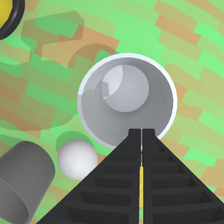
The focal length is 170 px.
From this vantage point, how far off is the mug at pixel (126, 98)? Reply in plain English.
I'd say 22.3 cm.
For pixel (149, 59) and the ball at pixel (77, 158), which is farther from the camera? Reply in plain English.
The ball at pixel (77, 158), it's more distant.
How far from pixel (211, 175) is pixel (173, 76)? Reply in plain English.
That's roughly 19.4 cm.
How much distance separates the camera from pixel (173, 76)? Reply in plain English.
21.6 cm or so.
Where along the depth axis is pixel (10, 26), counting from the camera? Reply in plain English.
Pixel (10, 26) sits about 19.6 cm away.
